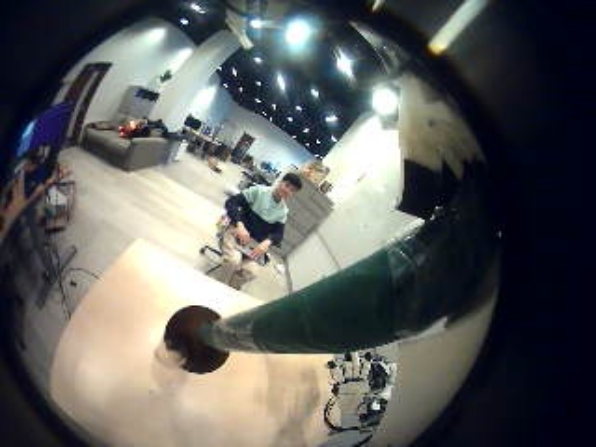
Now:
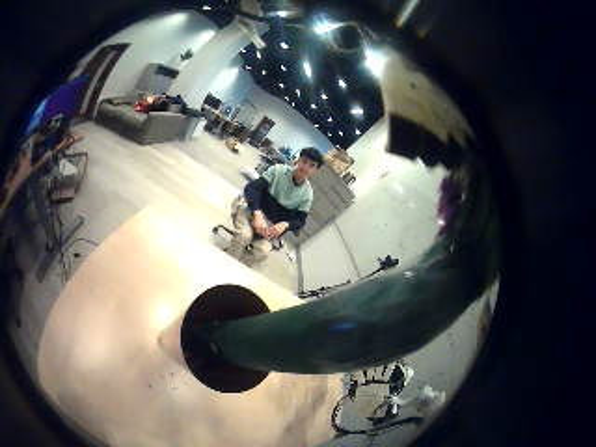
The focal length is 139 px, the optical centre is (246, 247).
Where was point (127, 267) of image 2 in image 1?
[125, 294]
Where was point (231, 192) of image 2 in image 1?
[216, 213]
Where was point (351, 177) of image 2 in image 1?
[328, 185]
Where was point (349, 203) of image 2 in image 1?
[328, 211]
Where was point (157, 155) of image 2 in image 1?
[142, 181]
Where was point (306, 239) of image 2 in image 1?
[291, 250]
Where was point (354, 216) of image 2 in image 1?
[335, 222]
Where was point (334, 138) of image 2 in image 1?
[311, 148]
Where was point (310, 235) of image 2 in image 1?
[294, 246]
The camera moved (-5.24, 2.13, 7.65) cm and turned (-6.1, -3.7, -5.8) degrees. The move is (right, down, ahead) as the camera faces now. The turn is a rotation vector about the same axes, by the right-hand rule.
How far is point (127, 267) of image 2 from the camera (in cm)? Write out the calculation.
Same point in image 1: (125, 294)
Lens distortion: too large to triangulate
Depth: about 29.5 cm
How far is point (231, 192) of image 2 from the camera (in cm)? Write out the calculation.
Same point in image 1: (216, 213)
Lens distortion: small
Without the rotation = (216, 213) rotated by (6.1, 3.7, 5.8) degrees = (229, 195)
Shift in y = 195 - 192 = 3 px, too small to triangulate
Depth: about 234.1 cm
